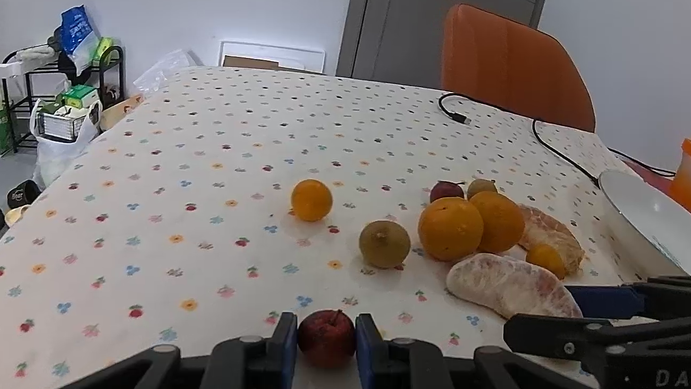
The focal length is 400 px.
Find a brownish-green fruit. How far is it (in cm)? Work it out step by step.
Position in the image: (384, 242)
Endpoints: (359, 244), (410, 244)
Size in pixels = 410 - 359 = 51 px
Real size ≈ 2.8 cm
Distance from the camera = focal length × real size / size in pixels = 400 × 2.8 / 51 = 22.0 cm
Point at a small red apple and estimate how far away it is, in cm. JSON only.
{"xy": [325, 333], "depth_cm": 14.2}
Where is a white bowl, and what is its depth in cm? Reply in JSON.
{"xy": [665, 240], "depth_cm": 32.1}
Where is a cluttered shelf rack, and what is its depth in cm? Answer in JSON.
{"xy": [112, 59], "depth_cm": 148.1}
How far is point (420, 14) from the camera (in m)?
1.520
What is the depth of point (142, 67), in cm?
159.3
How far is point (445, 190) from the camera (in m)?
0.275
